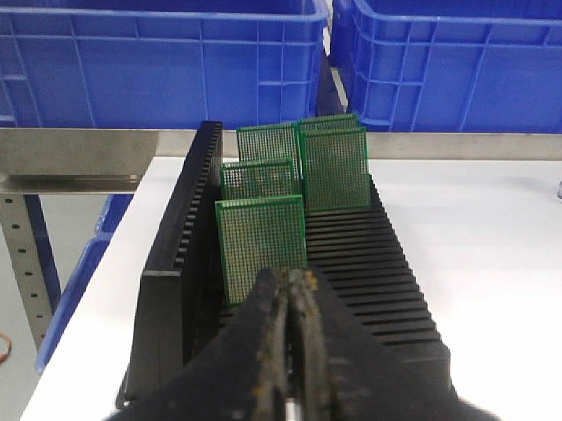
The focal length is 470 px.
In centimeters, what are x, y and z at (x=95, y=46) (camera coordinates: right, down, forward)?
(-20.8, -18.4, 52.8)

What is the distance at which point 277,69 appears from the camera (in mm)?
551

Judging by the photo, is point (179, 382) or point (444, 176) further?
point (444, 176)

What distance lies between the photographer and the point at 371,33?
0.536 metres

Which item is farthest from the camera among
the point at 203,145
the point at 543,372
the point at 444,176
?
the point at 444,176

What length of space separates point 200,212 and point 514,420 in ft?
0.764

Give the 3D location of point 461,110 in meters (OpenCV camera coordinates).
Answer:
(0.231, -0.128, 0.597)

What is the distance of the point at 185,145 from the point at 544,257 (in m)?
0.418

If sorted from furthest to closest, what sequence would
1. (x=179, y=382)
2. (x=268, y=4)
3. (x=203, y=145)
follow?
(x=268, y=4) → (x=203, y=145) → (x=179, y=382)

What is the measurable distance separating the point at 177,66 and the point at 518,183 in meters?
0.429

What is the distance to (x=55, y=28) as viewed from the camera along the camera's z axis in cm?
51.3

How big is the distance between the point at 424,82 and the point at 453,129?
8.5 centimetres

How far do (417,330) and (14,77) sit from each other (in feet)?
1.701

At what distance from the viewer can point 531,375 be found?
31.8cm

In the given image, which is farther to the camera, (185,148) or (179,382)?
(185,148)

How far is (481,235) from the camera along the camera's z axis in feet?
1.525

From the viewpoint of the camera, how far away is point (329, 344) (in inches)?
3.24

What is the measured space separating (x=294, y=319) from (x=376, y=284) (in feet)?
0.784

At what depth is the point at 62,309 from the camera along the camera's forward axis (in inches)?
34.26

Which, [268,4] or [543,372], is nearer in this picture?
[543,372]

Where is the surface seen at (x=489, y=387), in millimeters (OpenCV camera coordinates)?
(134, 114, 309)

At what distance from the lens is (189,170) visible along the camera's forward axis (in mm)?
365

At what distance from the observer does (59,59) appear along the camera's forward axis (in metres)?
0.537
